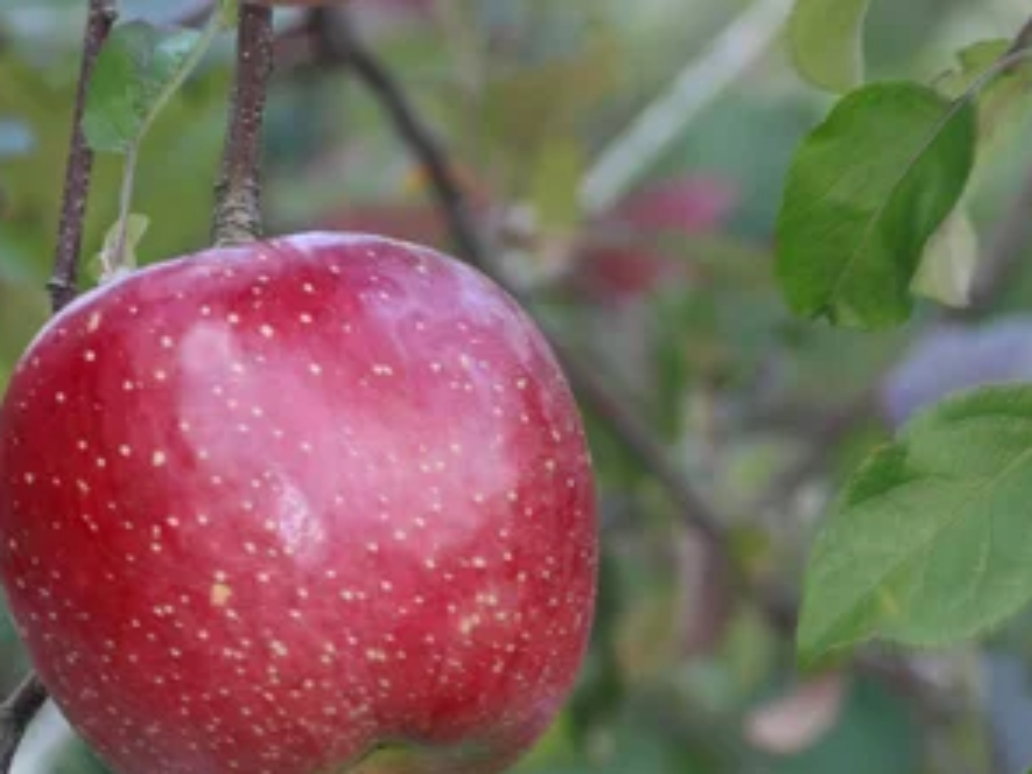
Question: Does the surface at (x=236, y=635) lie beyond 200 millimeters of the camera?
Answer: yes

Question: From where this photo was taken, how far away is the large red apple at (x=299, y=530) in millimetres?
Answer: 544 millimeters

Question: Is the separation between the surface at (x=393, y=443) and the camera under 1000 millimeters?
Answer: yes

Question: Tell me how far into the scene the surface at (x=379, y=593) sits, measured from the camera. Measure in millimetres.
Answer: 545 millimeters

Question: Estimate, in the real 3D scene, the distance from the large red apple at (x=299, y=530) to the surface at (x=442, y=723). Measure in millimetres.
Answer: 38 millimeters

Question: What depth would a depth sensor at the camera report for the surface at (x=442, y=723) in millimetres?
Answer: 558 millimeters

